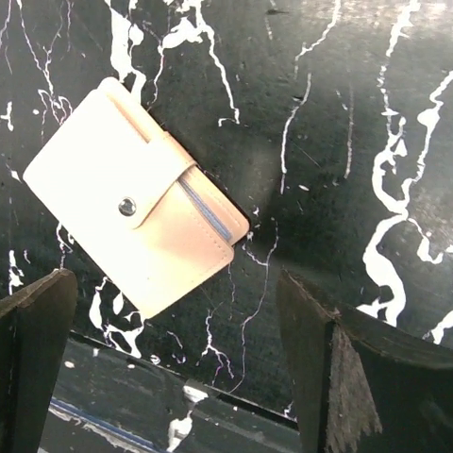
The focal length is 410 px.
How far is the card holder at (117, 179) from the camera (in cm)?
20.1
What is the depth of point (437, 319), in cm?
19.0
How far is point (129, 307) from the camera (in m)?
0.250
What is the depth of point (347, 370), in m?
0.081
